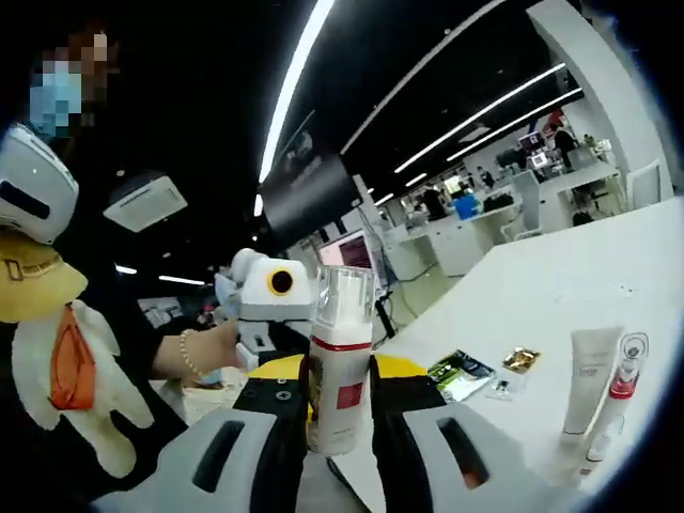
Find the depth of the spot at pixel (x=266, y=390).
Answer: 7.2 cm, roughly.
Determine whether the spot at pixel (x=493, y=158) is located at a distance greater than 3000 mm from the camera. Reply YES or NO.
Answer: YES
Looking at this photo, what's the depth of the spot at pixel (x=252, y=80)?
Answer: Roughly 151.4 cm from the viewpoint.
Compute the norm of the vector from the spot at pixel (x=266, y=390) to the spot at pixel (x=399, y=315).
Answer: Around 282.4 cm.
